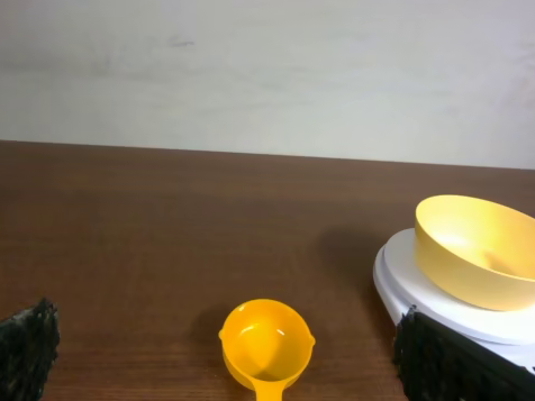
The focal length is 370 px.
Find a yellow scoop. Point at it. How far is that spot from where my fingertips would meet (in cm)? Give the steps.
Where the fingertips would meet: at (229, 328), depth ≈ 9.5 cm
Yellow scoop: at (266, 337), depth ≈ 28.2 cm
Ahead = object depth − fingertip depth = 28.2 − 9.5 = 18.7 cm
Right of the fingertips ≈ 2.7 cm
Down from the fingertips ≈ 7.3 cm
Total distance = √(ahead² + right² + down²) = √(18.7² + 2.7² + 7.3²) = 20.3 cm
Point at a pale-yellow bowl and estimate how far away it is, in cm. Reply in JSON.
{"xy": [493, 256], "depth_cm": 33.9}
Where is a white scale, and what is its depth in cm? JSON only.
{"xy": [533, 335], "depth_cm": 27.9}
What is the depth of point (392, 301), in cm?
31.8
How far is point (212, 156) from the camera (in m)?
0.607
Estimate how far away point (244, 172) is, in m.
0.566
